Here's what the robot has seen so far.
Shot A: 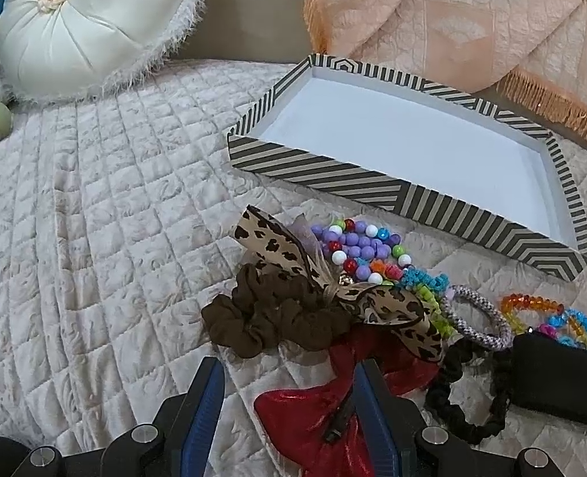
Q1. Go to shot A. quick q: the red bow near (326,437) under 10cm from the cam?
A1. No

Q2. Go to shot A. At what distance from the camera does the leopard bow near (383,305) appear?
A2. Around 17.4cm

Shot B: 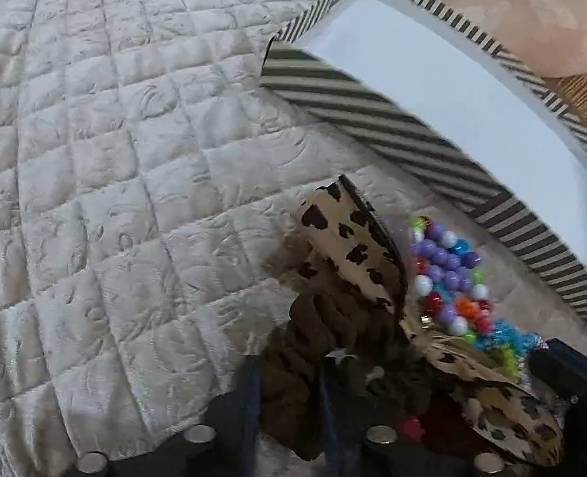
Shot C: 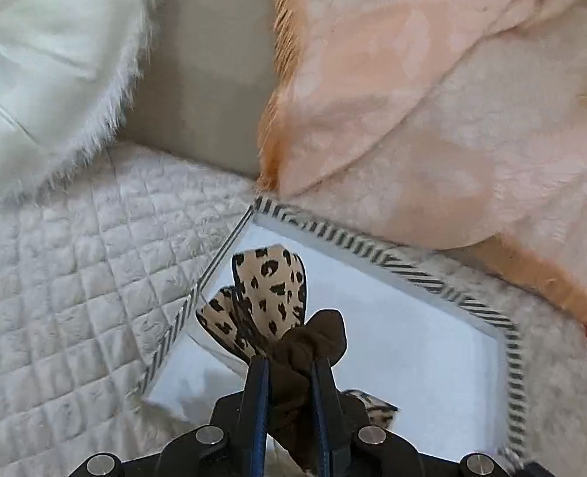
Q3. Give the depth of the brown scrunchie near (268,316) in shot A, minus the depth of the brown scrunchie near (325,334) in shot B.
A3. 7.6cm

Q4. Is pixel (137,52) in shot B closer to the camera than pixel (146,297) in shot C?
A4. Yes

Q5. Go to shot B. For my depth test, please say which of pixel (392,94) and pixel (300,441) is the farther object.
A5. Pixel (392,94)

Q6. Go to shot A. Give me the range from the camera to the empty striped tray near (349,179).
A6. Around 27.3cm

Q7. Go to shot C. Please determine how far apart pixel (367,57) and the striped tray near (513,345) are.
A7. Around 33.0cm

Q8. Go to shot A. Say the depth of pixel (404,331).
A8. Around 17.4cm

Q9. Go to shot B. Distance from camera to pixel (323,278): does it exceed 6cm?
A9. Yes

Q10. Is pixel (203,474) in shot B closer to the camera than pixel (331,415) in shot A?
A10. Yes

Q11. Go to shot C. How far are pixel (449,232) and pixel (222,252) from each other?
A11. Around 26.7cm

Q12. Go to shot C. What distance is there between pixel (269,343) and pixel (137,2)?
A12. Around 36.0cm

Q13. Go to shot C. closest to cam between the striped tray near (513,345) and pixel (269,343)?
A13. Pixel (269,343)

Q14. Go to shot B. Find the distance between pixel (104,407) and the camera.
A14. Around 10.4cm

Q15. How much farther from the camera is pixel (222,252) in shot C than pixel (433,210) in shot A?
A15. 4.3cm

